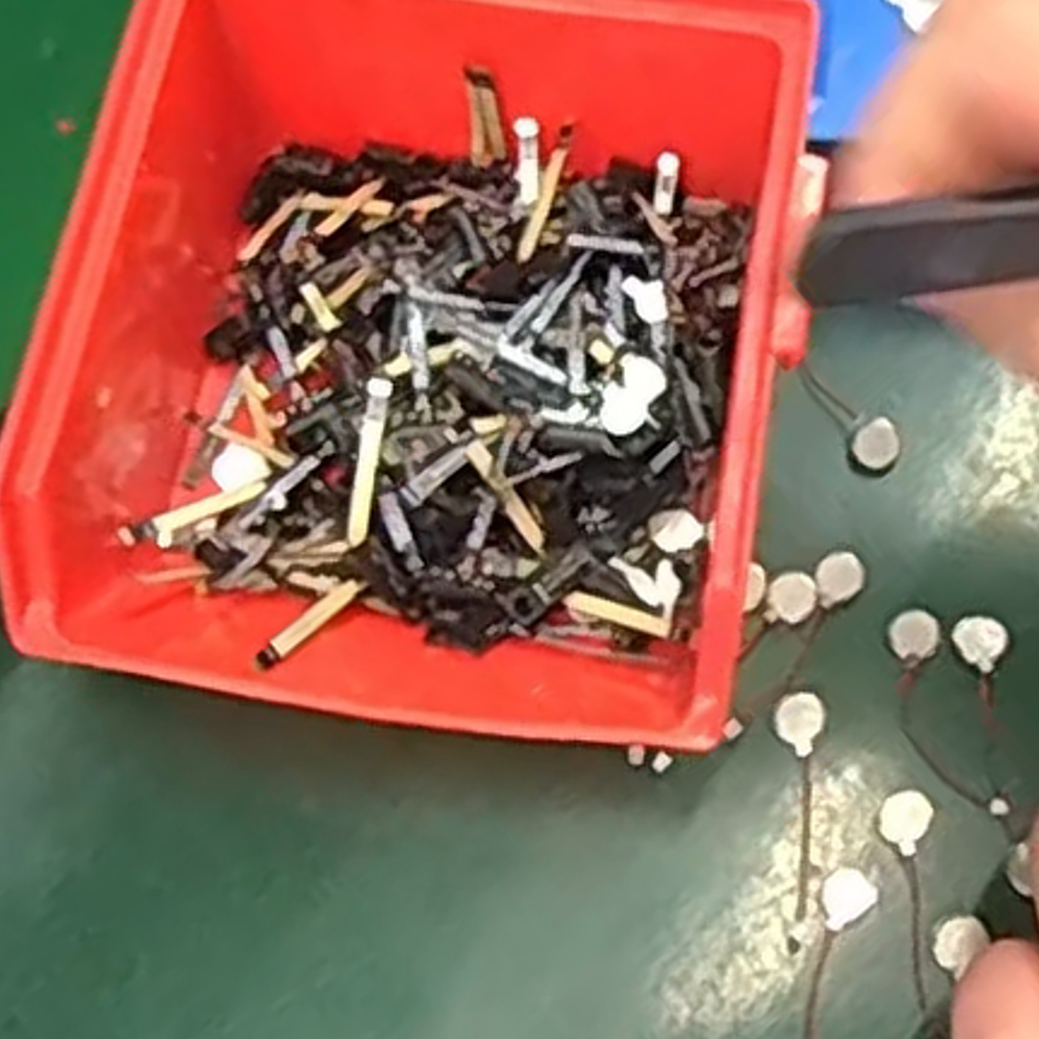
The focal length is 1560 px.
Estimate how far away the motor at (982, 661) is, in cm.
29.2
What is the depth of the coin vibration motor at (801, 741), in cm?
28.4
